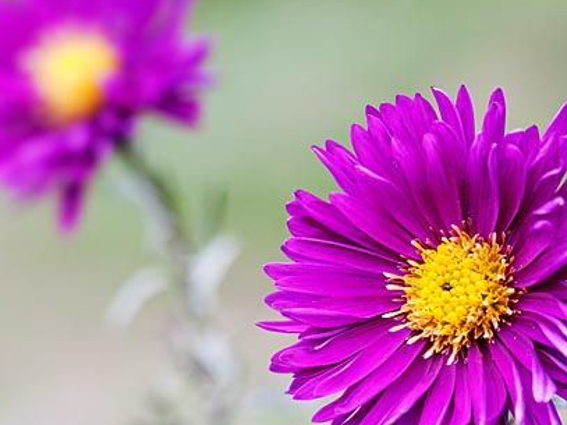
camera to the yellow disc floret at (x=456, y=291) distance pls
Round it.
roughly 17cm
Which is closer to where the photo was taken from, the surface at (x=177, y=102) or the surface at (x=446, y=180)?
the surface at (x=446, y=180)
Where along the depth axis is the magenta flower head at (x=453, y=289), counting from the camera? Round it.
roughly 17cm
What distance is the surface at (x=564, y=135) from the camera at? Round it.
roughly 16cm
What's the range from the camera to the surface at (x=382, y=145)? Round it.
roughly 17cm
